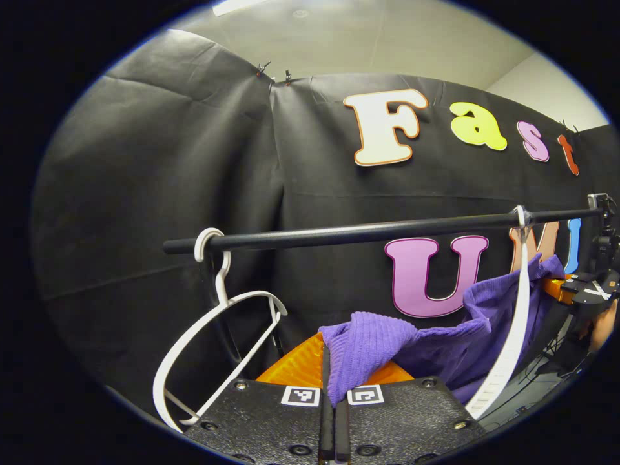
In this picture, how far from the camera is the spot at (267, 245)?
7.4 inches
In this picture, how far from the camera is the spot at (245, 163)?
18.4 inches
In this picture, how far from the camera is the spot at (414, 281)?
20.0 inches
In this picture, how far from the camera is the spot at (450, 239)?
18.9 inches
